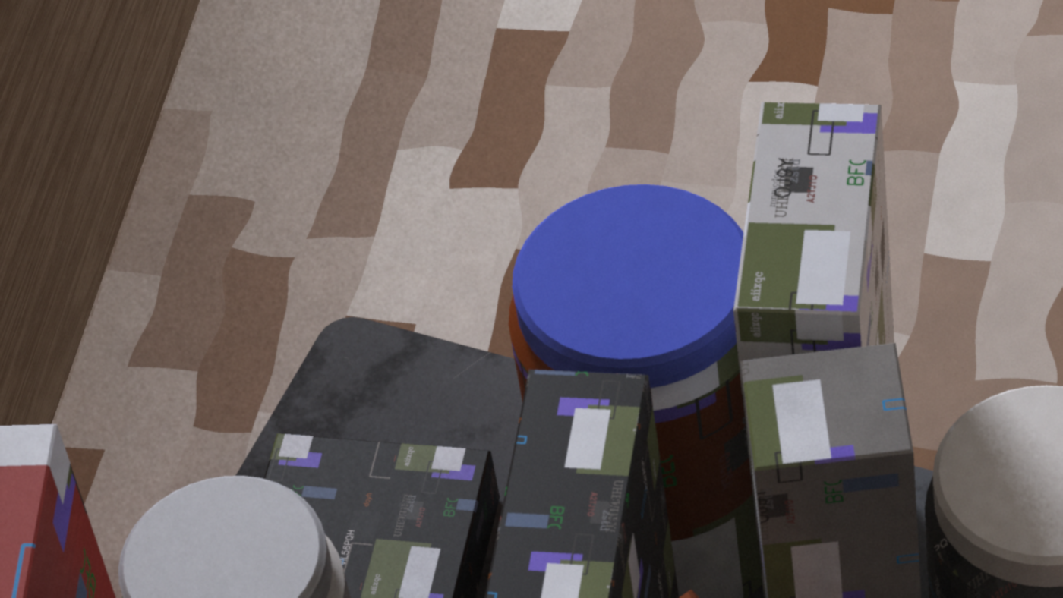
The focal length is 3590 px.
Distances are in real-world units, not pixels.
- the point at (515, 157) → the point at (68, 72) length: 2.8 ft
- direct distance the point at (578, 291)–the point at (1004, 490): 0.5 ft
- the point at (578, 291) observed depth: 3.7 ft
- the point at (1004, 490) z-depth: 3.6 ft
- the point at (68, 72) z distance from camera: 7.1 ft
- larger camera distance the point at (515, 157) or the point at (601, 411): the point at (515, 157)
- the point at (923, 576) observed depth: 4.0 ft
